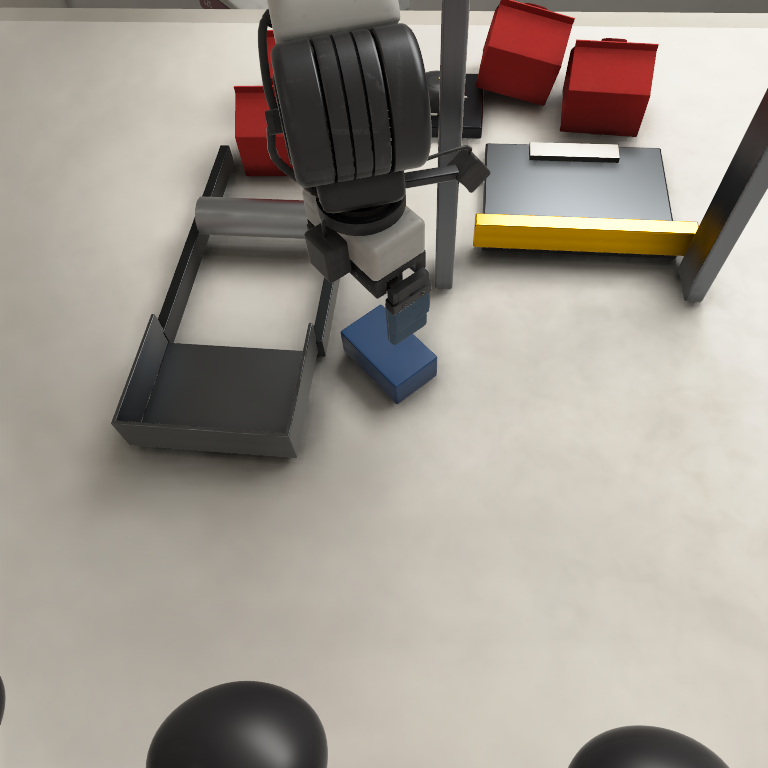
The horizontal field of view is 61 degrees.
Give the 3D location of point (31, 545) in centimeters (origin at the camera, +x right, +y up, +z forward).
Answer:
(-32.4, -14.9, 59.5)

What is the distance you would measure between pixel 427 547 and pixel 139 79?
827 millimetres

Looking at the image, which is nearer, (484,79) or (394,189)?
(394,189)

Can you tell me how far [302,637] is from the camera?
54.0 cm

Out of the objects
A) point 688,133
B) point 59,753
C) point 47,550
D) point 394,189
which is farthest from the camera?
point 688,133

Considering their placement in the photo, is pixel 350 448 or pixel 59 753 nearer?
pixel 59 753

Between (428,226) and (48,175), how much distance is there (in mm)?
518

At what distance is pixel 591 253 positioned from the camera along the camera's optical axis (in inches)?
29.05

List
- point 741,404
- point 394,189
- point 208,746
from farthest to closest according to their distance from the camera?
1. point 741,404
2. point 394,189
3. point 208,746

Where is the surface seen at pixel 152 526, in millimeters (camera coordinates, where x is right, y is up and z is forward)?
(-214, -132, 598)

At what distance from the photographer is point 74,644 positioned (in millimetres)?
547

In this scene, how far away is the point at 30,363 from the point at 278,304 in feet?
0.903

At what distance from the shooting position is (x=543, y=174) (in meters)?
0.801

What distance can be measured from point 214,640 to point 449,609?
19.9 cm

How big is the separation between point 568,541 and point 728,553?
0.136m

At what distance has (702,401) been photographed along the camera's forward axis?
25.09 inches

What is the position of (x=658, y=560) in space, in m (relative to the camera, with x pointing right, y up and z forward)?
(0.237, -0.153, 0.559)

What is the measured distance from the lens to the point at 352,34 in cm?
40.5

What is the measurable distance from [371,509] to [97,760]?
11.43 inches

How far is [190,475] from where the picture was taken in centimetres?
62.4

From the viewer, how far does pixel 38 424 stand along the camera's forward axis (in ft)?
2.173

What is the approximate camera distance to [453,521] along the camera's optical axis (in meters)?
0.586

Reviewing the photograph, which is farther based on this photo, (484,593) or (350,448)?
(350,448)
